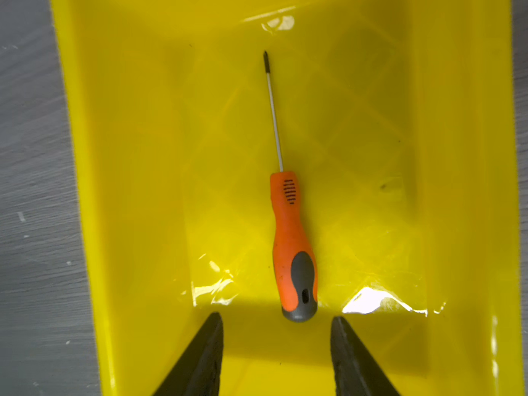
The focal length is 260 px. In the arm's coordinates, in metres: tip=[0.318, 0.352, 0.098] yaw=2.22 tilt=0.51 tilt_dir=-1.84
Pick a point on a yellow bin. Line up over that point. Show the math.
Yellow bin: pixel (85, 173)
Where the gripper would land: (309, 269)
Error right in the image ≈ -0.091 m
Error up in the image ≈ 0.052 m
Image right, in the arm's axes = (cos(yaw), sin(yaw)) = (cos(2.22), sin(2.22)) = (-0.605, 0.797)
Image up, in the arm's axes = (-sin(yaw), cos(yaw)) = (-0.797, -0.605)
Move = error right · image right + error up · image up = -0.091 · (-0.605, 0.797) + 0.052 · (-0.797, -0.605) = (0.014, -0.104) m
Goal = tip + move = (0.318, 0.352) + (0.014, -0.104) = (0.332, 0.248) m
Distance to move = √(0.014² + (-0.104)²) = 0.105 m
Already lined up (within 0.02 m)? 0.105 ≥ 0.02, so no
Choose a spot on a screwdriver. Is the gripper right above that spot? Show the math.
Screwdriver: pixel (293, 244)
Where the gripper would land: (309, 269)
Error right in the image ≈ -0.009 m
Error up in the image ≈ 0.012 m
Image right, in the arm's axes = (cos(yaw), sin(yaw)) = (cos(2.22), sin(2.22)) = (-0.605, 0.797)
Image up, in the arm's axes = (-sin(yaw), cos(yaw)) = (-0.797, -0.605)
Move = error right · image right + error up · image up = -0.009 · (-0.605, 0.797) + 0.012 · (-0.797, -0.605) = (-0.004, -0.014) m
Goal = tip + move = (0.318, 0.352) + (-0.004, -0.014) = (0.314, 0.338) m
Distance to move = √((-0.004)² + (-0.014)²) = 0.015 m
Lined up (within 0.02 m)? 0.015 < 0.02, so yes
